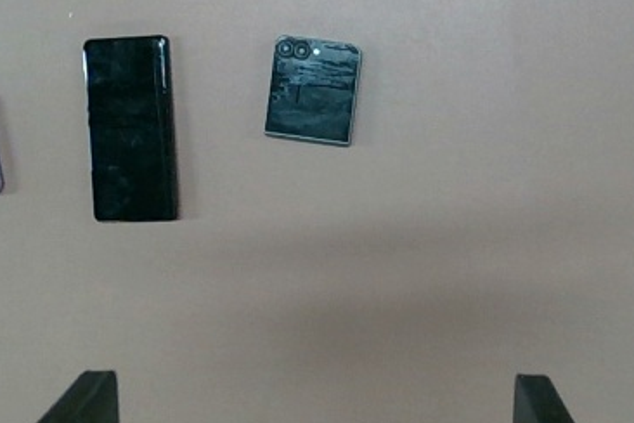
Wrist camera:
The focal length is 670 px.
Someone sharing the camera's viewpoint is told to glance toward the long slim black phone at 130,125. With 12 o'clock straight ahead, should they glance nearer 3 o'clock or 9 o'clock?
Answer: 9 o'clock.
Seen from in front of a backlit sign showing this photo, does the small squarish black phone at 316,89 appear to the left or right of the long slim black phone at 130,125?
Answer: Right.
